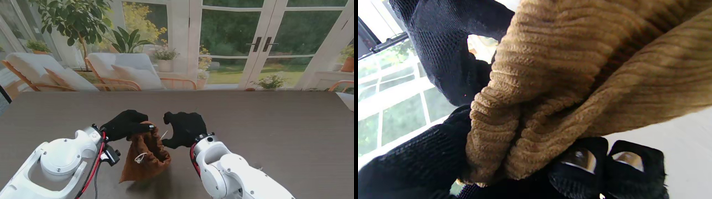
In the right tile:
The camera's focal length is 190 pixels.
Tell me which of the surface at (408, 100) and the surface at (533, 160) sits nearer to the lens.
Answer:
the surface at (533, 160)
Tell me which of the surface at (696, 133) and the surface at (360, 124) sits nearer to the lens.
Answer:
the surface at (696, 133)
Tell me which of the surface at (465, 95) and the surface at (376, 15) sits nearer to the lens.
Answer:
the surface at (465, 95)
Quick one: depth of the surface at (423, 109)? Roughly is fine.
Answer:
624 mm
